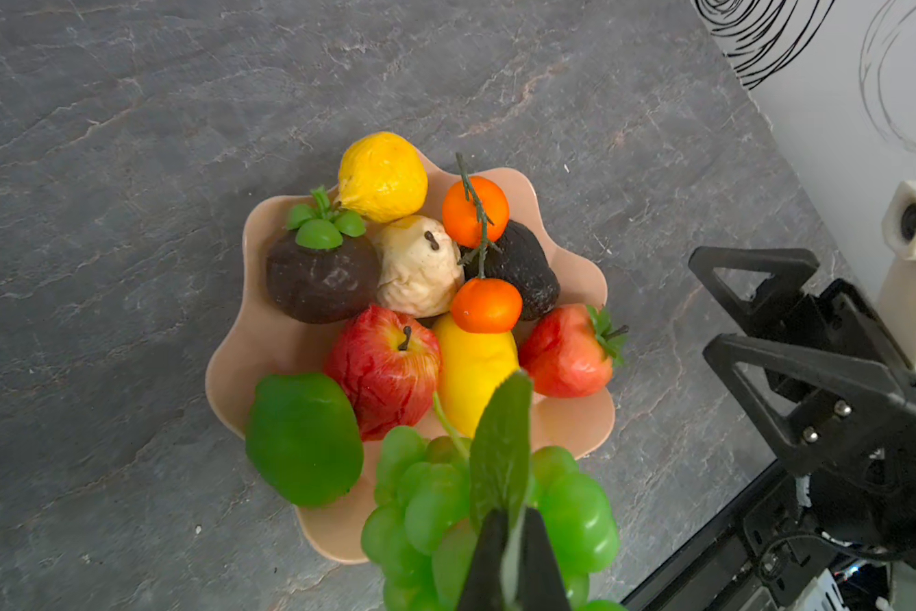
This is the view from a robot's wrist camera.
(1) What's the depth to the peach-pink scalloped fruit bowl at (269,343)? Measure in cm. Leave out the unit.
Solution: 27.2
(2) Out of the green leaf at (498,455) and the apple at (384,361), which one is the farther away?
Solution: apple
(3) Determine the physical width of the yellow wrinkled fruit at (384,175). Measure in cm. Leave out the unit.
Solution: 5.2
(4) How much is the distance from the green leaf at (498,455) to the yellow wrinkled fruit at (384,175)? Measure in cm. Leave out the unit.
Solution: 21.6
